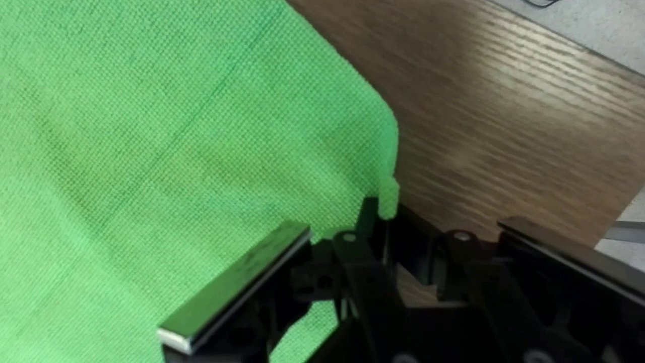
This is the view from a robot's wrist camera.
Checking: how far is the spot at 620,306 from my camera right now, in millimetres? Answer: Depth: 96 millimetres.
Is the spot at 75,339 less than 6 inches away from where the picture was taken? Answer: Nope.
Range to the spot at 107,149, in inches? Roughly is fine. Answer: 7 inches or so.
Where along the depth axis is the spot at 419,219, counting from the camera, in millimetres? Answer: The camera is 146 millimetres from the spot at 419,219.
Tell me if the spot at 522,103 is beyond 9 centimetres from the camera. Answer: Yep.
